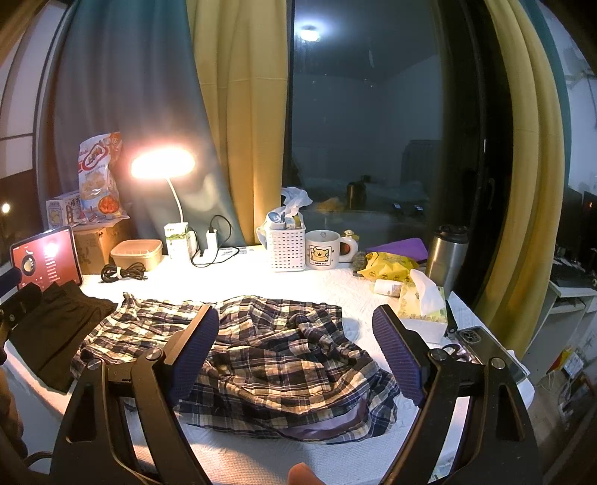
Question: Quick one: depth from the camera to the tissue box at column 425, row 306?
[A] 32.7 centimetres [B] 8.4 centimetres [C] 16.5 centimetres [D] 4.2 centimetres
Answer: A

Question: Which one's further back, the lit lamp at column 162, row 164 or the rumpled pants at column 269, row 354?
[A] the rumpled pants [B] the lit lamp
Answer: B

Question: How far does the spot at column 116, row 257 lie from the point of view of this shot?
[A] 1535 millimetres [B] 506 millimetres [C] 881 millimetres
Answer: B

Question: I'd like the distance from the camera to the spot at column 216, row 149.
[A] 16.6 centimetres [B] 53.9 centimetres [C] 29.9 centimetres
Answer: B

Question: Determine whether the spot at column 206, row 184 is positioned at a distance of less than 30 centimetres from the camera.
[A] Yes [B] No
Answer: B

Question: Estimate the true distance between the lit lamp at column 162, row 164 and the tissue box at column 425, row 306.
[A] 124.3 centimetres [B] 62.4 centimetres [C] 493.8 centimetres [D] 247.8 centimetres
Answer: B

